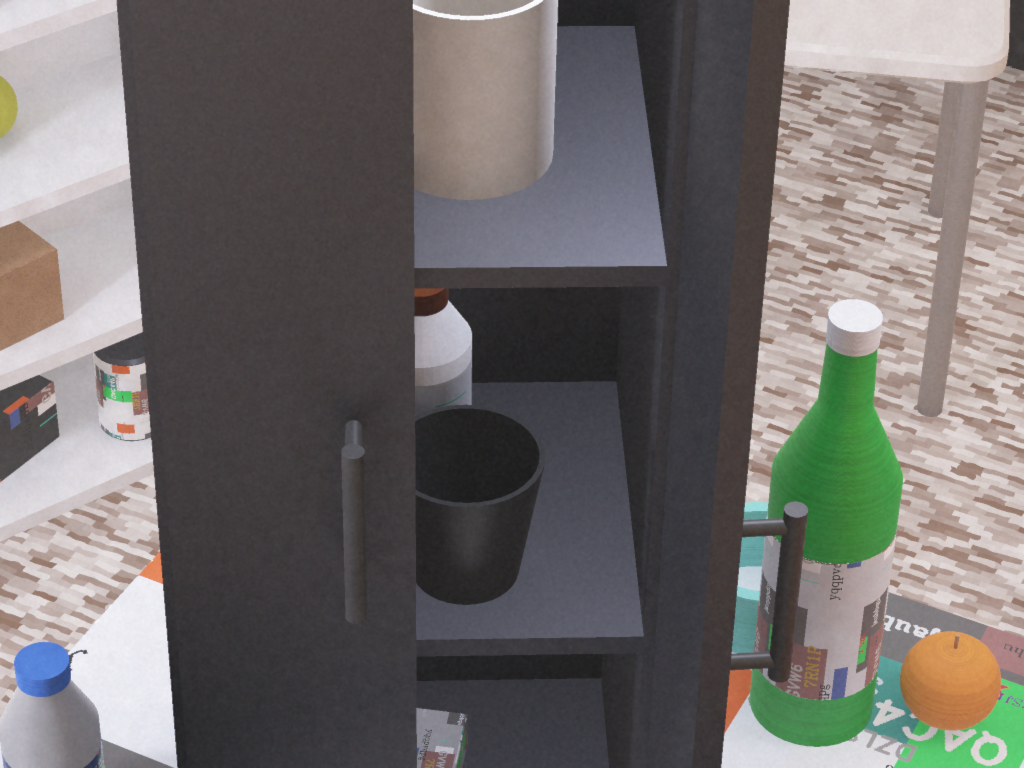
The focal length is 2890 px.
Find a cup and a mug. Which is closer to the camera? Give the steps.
Cup: pixel (472, 471), depth ≈ 150.9 cm
Mug: pixel (483, 95), depth ≈ 132.8 cm
Comparison: 132.8 < 150.9
Closer to the camera: mug
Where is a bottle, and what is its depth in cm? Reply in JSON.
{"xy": [49, 715], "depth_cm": 158.1}
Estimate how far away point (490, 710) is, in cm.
175.8
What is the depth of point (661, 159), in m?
1.347
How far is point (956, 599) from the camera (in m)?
2.927
